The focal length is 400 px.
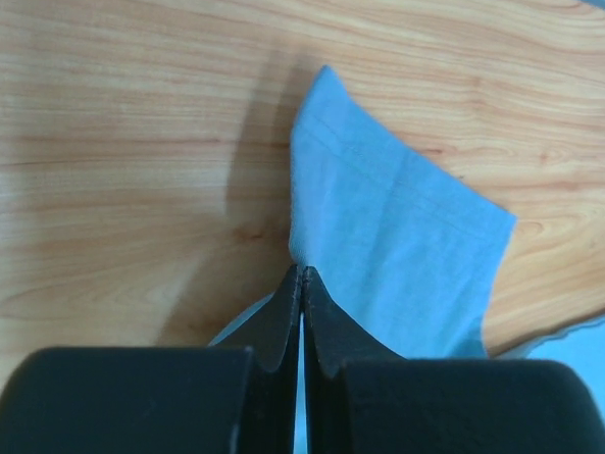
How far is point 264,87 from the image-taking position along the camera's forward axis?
156 mm

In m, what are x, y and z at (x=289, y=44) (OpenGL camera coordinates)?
(-0.005, 0.073, -0.157)

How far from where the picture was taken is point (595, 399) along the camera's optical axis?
406 millimetres

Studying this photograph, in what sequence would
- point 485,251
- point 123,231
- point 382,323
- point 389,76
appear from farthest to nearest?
point 485,251 > point 382,323 > point 389,76 > point 123,231

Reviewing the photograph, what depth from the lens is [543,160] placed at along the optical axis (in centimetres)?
26.7

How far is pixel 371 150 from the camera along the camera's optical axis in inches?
7.37

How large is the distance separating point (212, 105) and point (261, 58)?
27mm

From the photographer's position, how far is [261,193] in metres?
0.167

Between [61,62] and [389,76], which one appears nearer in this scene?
[61,62]

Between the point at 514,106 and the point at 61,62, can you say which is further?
the point at 514,106

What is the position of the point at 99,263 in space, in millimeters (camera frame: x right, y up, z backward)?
(-72, -13, -141)

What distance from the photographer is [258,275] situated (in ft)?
0.575

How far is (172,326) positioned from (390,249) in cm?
11.3

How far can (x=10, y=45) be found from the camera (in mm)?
115

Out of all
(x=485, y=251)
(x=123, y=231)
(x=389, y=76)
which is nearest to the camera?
(x=123, y=231)

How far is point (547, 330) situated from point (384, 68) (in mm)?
272

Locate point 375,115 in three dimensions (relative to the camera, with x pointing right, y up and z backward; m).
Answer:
(0.035, 0.052, -0.187)

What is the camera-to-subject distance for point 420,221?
21.6cm

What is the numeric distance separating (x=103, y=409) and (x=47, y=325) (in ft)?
0.432

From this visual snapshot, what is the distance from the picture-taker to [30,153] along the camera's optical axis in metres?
0.123

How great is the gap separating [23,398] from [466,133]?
0.232m

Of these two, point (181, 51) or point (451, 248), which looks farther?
point (451, 248)

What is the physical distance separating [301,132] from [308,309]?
87mm
